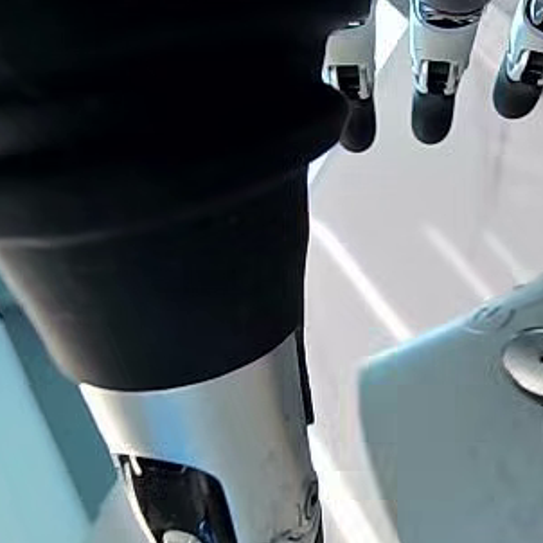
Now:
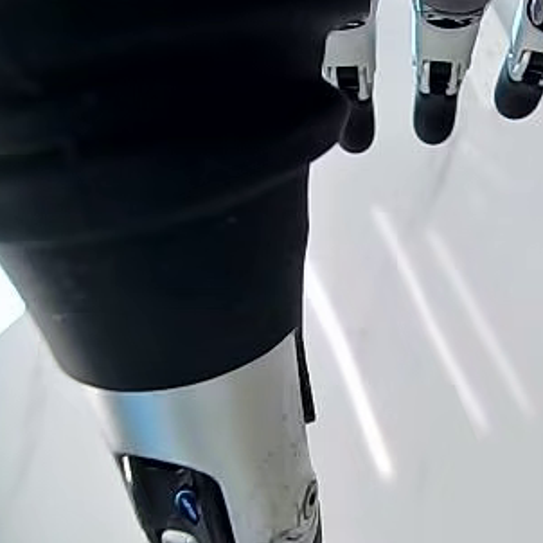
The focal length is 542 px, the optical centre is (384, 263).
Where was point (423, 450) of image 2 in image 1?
out of view
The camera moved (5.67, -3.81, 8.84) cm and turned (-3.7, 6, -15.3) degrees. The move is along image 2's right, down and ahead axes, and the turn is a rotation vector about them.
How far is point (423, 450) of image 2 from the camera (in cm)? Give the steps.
Same point in image 1: out of view, so can't triangulate
Depth by eye: about 77.5 cm
